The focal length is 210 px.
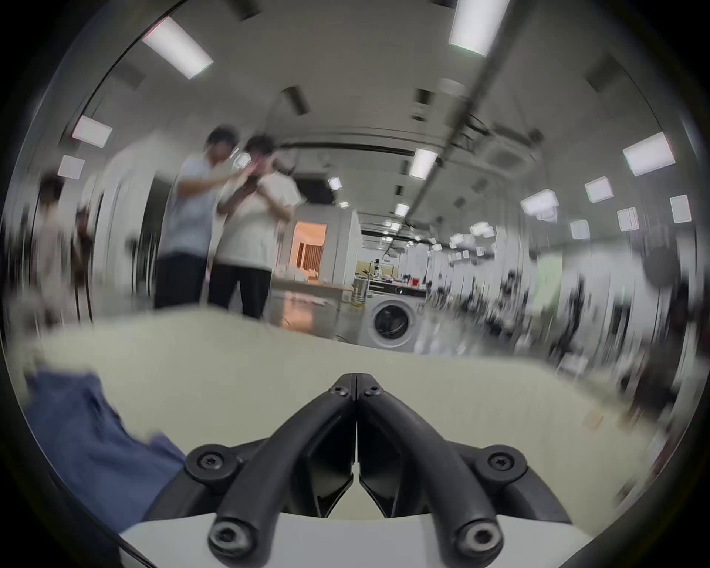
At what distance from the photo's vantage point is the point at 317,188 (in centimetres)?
557.4

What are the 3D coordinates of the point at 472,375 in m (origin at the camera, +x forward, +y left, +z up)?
(0.728, -0.481, -0.375)

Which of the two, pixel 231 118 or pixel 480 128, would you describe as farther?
pixel 231 118

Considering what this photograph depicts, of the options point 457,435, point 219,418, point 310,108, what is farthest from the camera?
point 310,108

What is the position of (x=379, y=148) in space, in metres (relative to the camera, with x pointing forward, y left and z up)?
(3.939, -0.533, 2.974)

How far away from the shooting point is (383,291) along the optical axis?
1.955 meters

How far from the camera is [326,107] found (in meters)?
4.209

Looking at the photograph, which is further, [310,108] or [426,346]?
[310,108]

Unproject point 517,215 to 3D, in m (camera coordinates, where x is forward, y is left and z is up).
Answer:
(5.592, -5.615, 2.400)

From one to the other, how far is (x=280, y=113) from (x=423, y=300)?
6.224m

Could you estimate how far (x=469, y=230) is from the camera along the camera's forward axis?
287.45 inches

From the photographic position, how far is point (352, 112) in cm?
434.2

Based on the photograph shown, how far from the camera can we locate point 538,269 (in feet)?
13.665

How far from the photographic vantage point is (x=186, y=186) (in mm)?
722

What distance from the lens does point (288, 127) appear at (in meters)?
5.003

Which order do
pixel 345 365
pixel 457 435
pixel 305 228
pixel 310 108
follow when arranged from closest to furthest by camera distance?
pixel 457 435
pixel 345 365
pixel 310 108
pixel 305 228

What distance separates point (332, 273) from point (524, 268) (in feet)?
21.651

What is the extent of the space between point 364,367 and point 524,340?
4319 millimetres

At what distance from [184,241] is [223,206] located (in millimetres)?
352

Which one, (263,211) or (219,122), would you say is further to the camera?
(219,122)

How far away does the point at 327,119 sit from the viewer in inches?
182.95

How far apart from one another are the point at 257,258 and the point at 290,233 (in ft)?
20.055

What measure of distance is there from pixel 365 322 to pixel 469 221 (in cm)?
746.3
